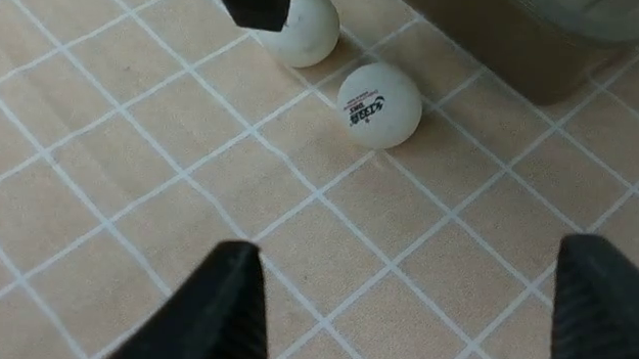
How much is the width of the ball at [378, 102]? A rough figure will do. ~37 millimeters
